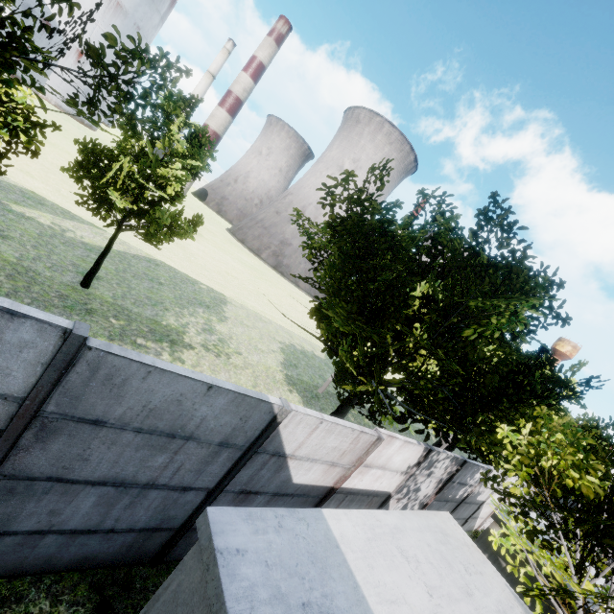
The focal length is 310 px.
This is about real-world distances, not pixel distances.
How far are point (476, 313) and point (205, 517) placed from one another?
24.7 feet

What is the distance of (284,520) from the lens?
3102 mm

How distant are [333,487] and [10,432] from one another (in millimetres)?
5771

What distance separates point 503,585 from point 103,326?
38.7 ft

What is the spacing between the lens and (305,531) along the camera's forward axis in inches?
124

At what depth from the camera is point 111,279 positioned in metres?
13.4

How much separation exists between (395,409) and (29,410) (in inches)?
370

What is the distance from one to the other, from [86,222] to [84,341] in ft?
60.2

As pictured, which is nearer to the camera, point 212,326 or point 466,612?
point 466,612

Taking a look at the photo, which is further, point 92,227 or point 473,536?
point 92,227

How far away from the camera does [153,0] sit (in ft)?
205

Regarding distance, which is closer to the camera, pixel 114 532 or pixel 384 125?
pixel 114 532

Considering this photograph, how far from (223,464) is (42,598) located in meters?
2.74

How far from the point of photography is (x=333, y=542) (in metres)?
3.29

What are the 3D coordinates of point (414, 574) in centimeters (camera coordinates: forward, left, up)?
(374, -132, -326)

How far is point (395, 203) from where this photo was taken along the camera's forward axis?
739cm

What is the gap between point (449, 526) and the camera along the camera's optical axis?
18.3 feet

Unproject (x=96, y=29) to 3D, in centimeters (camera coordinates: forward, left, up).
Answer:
(5847, 4011, 5290)

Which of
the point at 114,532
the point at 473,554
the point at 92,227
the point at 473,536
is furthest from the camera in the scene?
the point at 92,227

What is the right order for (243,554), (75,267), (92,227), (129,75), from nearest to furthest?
(243,554), (75,267), (92,227), (129,75)

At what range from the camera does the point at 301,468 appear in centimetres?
582

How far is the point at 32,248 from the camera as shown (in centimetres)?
1128

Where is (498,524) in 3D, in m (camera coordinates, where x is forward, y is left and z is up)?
(8.12, -5.06, -5.75)
